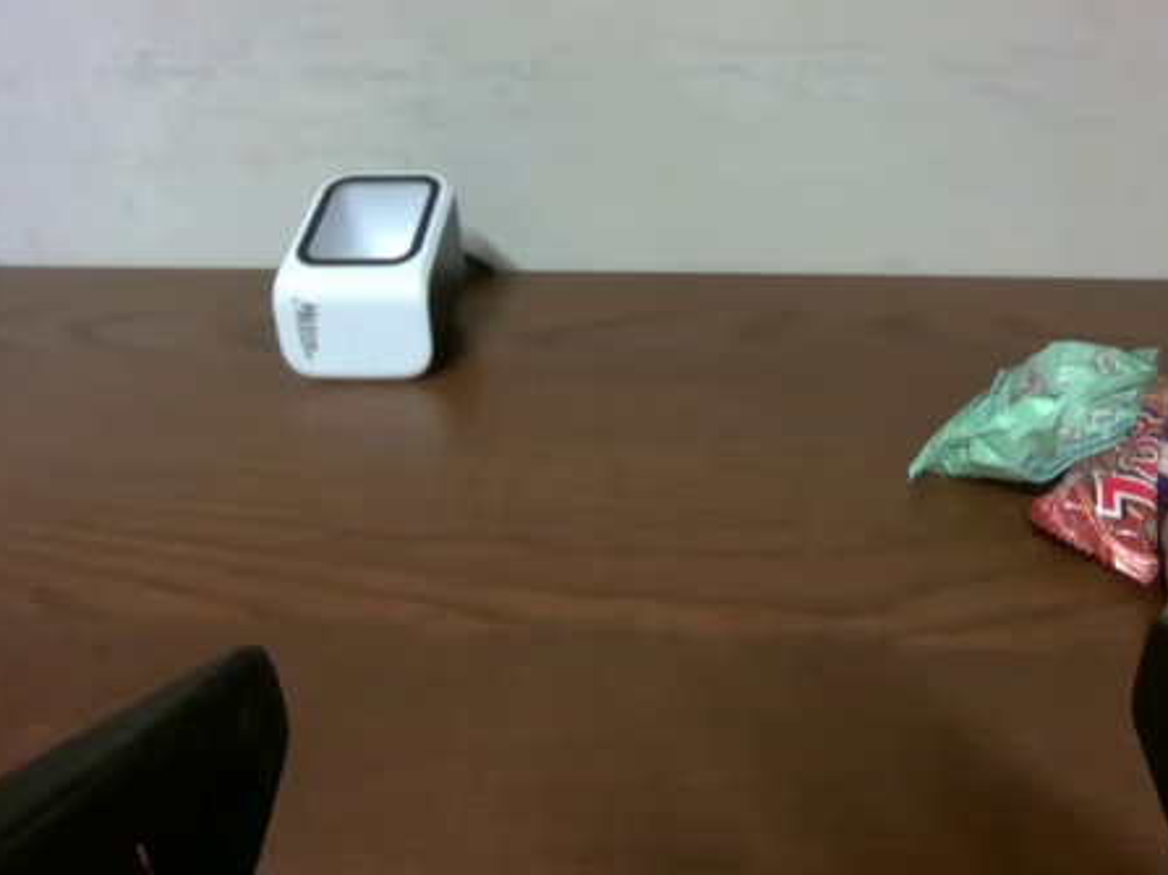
**I need the width of the teal packet at pixel (1054, 413). Report lengths in cm. No need to be exact. Just the number.**
5

**Work out how far the teal packet at pixel (1054, 413) is from the camera's viewpoint. Report lengths in cm. No need to be exact. Just the number.**
37

